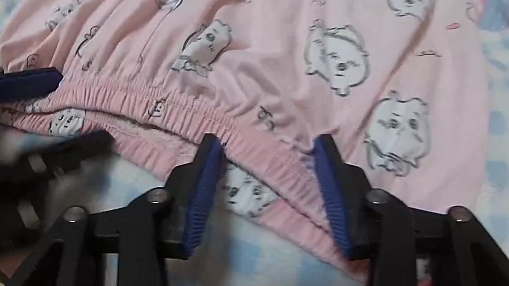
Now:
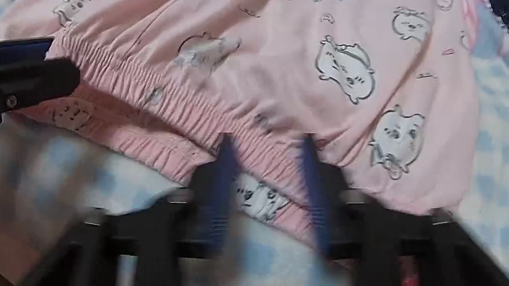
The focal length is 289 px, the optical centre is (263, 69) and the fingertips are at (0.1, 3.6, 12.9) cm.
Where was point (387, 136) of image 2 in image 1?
[384, 126]
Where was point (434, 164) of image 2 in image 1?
[442, 152]
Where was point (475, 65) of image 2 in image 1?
[483, 39]
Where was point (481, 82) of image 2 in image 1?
[490, 57]
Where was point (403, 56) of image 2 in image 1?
[400, 35]
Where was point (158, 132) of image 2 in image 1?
[147, 129]
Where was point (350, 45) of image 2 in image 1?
[341, 27]
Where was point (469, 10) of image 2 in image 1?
out of view
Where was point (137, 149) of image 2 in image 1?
[130, 150]
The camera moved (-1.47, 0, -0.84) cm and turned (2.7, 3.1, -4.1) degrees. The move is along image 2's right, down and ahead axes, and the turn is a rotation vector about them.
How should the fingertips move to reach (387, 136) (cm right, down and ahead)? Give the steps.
In image 1: (384, 126)
Lens distortion: too large to triangulate
Depth ≈ 12.9 cm
Right of the camera ≈ 6.1 cm
Down from the camera ≈ 3.3 cm
From the fingertips = (right, down, depth) − fingertips = (6.1, 3.3, 12.9) − (0.1, 3.6, 12.9) = (6.0, -0.3, 0.0) cm
Would the fingertips close on that exact spot? no
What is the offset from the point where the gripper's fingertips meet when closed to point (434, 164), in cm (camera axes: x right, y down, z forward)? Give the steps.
In image 1: (442, 152)
Lens distortion: too large to triangulate
Depth ≈ 12.0 cm
Right of the camera ≈ 8.6 cm
Down from the camera ≈ 4.8 cm
From the fingertips = (right, down, depth) − fingertips = (8.6, 4.8, 12.0) − (0.1, 3.6, 12.9) = (8.5, 1.2, -0.9) cm
Would the fingertips close on that exact spot? no
